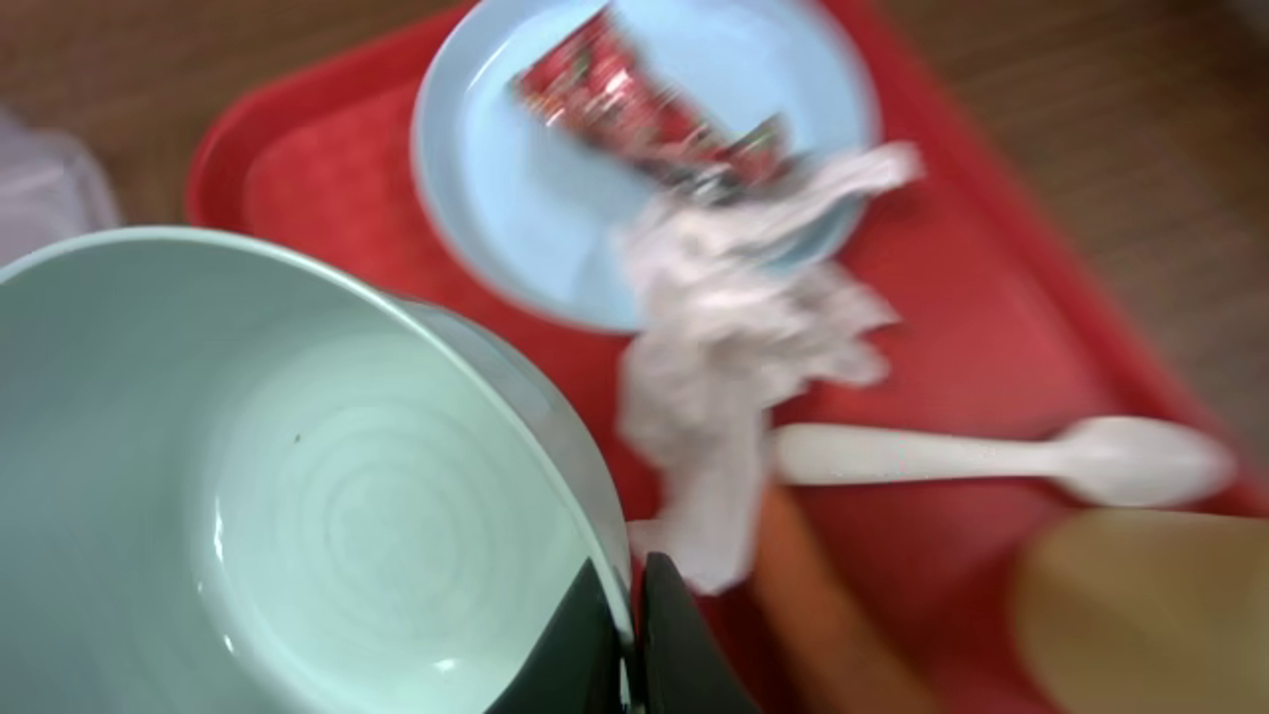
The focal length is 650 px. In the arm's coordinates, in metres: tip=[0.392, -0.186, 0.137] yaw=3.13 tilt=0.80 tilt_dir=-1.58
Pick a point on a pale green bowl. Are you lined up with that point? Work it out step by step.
Pale green bowl: at (310, 508)
Going straight down, the gripper lands at: (634, 586)
Gap right in the image ~ -0.063 m
Gap up in the image ~ 0.014 m
Image right, in the arm's axes = (cos(yaw), sin(yaw)) = (cos(3.13), sin(3.13)) = (-1.000, 0.012)
Image up, in the arm's axes = (-sin(yaw), cos(yaw)) = (-0.012, -1.000)
Move = gap right * image right + gap up * image up = -0.063 * (-1.000, 0.012) + 0.014 * (-0.012, -1.000) = (0.063, -0.015) m
Target = tip + move = (0.392, -0.186) + (0.063, -0.015) = (0.455, -0.201) m
Distance to move = sqrt(0.063**2 + (-0.015)**2) = 0.065 m
Lined up (within 0.02 m)? 0.065 >= 0.02, so no
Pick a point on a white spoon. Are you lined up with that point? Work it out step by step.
White spoon: at (1131, 463)
Going straight down, the gripper lands at: (634, 586)
Gap right in the image ~ 0.180 m
Gap up in the image ~ 0.043 m
Image right, in the arm's axes = (cos(yaw), sin(yaw)) = (cos(3.13), sin(3.13)) = (-1.000, 0.012)
Image up, in the arm's axes = (-sin(yaw), cos(yaw)) = (-0.012, -1.000)
Move = gap right * image right + gap up * image up = 0.180 * (-1.000, 0.012) + 0.043 * (-0.012, -1.000) = (-0.181, -0.041) m
Target = tip + move = (0.392, -0.186) + (-0.181, -0.041) = (0.211, -0.227) m
Distance to move = sqrt((-0.181)**2 + (-0.041)**2) = 0.186 m
Lined up (within 0.02 m)? 0.186 >= 0.02, so no
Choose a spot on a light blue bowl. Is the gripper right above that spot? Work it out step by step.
Light blue bowl: at (530, 199)
Going straight down, the gripper lands at: (634, 586)
Gap right in the image ~ -0.045 m
Gap up in the image ~ 0.151 m
Image right, in the arm's axes = (cos(yaw), sin(yaw)) = (cos(3.13), sin(3.13)) = (-1.000, 0.012)
Image up, in the arm's axes = (-sin(yaw), cos(yaw)) = (-0.012, -1.000)
Move = gap right * image right + gap up * image up = -0.045 * (-1.000, 0.012) + 0.151 * (-0.012, -1.000) = (0.043, -0.152) m
Target = tip + move = (0.392, -0.186) + (0.043, -0.152) = (0.435, -0.338) m
Distance to move = sqrt(0.043**2 + (-0.152)**2) = 0.158 m
Lined up (within 0.02 m)? 0.158 >= 0.02, so no
